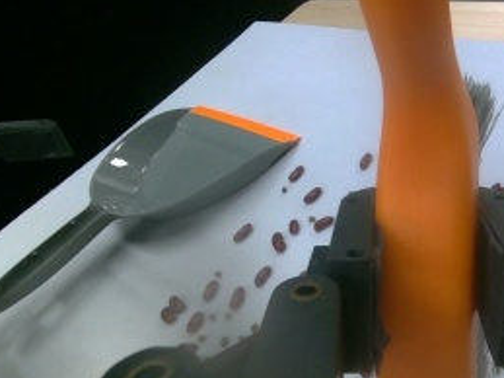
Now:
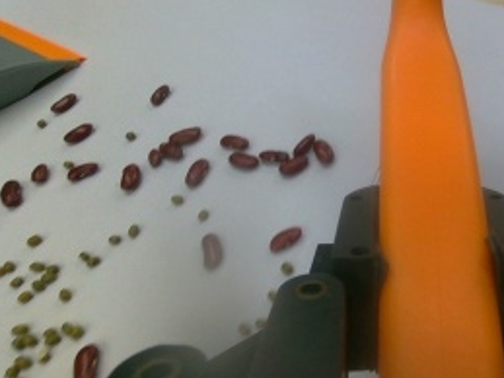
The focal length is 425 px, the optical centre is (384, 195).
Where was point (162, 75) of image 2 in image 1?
[364, 145]
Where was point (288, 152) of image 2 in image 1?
hidden
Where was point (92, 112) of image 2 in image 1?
[318, 178]
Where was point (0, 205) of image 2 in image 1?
[273, 250]
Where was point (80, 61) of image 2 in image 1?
[298, 140]
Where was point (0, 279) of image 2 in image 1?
hidden
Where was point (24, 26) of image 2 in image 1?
[252, 118]
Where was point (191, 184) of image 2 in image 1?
hidden
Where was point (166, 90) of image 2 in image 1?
[369, 157]
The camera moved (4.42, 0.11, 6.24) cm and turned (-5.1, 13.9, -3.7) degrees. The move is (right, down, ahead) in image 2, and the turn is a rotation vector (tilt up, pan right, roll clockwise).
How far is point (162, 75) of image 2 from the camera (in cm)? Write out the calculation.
In image 1: (364, 145)
Lens distortion: small
Corrected for the turn = (364, 145) rotated by (5.1, -13.9, 3.7) degrees = (261, 98)
Parallax in x = 261 - 162 = 99 px
Pixels from centre = 261 - 384 = -123 px
Depth = (focal length * move right - pixels from centre * move ahead) / parallax = (425 * 4.42 - (-123) * 6.24) / 99 = (1878.5 - (-767.52)) / 99 = 2646.02 / 99 = 26.7 cm
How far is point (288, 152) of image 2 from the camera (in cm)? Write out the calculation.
In image 1: hidden, so can't triangulate
Depth: about 22.0 cm
